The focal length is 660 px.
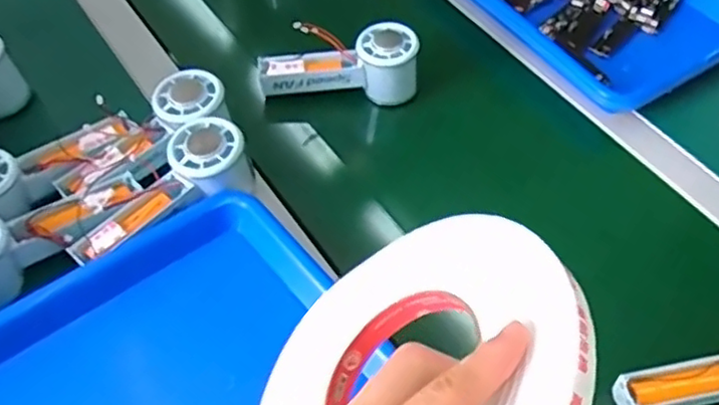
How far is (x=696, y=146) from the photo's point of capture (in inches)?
25.78

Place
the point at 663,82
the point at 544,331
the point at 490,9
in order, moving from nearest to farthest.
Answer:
the point at 544,331
the point at 663,82
the point at 490,9

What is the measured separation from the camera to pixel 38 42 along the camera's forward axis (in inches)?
29.75

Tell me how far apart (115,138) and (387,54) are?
9.66 inches

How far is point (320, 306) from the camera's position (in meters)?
0.335

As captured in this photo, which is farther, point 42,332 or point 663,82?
point 663,82

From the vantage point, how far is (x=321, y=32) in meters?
0.624

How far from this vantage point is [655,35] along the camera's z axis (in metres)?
0.700

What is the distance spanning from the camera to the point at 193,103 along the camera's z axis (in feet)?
1.826

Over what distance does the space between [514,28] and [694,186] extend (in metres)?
0.246

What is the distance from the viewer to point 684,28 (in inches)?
27.81

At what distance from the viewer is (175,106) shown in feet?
1.842

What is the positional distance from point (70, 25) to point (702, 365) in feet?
2.404

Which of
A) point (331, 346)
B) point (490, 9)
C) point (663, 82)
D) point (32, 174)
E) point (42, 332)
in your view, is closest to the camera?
point (331, 346)

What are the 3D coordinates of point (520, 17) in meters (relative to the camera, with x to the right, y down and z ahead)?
(0.174, -0.199, 0.695)

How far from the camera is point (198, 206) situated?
1.734 feet

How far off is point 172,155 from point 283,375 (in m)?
0.264

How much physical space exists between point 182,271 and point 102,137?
0.453 ft

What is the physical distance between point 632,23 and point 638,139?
16.9cm

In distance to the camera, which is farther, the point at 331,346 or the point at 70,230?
the point at 70,230

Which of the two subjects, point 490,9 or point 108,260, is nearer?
point 108,260

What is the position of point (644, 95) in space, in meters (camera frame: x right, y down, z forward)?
(0.277, -0.104, 0.618)

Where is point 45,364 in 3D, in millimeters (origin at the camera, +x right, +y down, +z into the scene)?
(-221, 115, 493)
